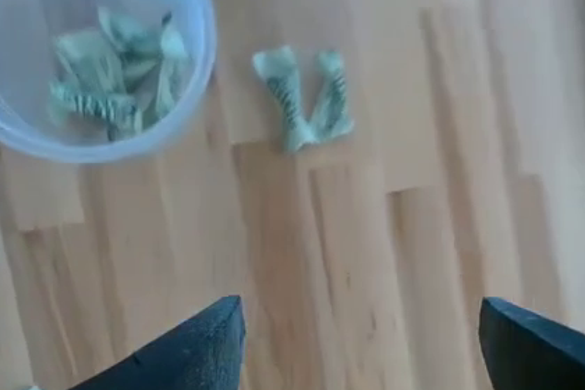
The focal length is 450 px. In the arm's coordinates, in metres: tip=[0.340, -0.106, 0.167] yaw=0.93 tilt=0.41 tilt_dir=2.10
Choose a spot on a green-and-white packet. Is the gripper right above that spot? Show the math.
Green-and-white packet: pixel (276, 66)
Spot straight below the gripper: (296, 270)
Error right in the image: about -0.015 m
Error up in the image: about 0.122 m
Image right, in the arm's axes = (cos(yaw), sin(yaw)) = (cos(0.93), sin(0.93)) = (0.598, 0.802)
Image up, in the arm's axes = (-sin(yaw), cos(yaw)) = (-0.802, 0.598)
Move = error right * image right + error up * image up = -0.015 * (0.598, 0.802) + 0.122 * (-0.802, 0.598) = (-0.107, 0.061) m
Goal = tip + move = (0.340, -0.106) + (-0.107, 0.061) = (0.233, -0.045) m
Distance to move = sqrt((-0.107)^2 + 0.061^2) = 0.123 m
Lined up (within 0.02 m)? 0.123 >= 0.02, so no
